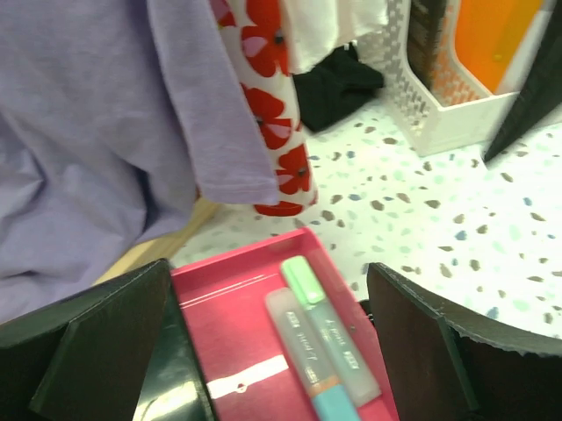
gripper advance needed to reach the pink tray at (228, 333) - 2cm
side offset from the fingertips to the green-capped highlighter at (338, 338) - Right: 5cm
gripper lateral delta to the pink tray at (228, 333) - Left: 3cm
